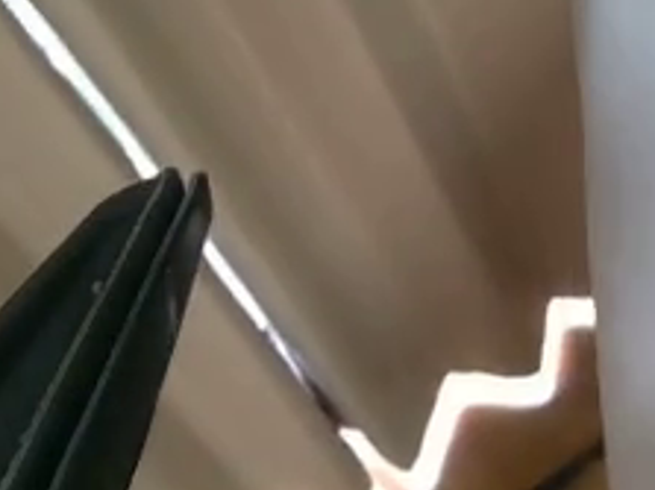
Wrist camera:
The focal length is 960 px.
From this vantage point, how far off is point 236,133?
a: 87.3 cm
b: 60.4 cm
a
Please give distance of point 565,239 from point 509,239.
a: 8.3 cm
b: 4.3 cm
a
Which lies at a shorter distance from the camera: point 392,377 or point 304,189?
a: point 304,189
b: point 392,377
a
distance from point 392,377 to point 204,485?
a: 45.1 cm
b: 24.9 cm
b
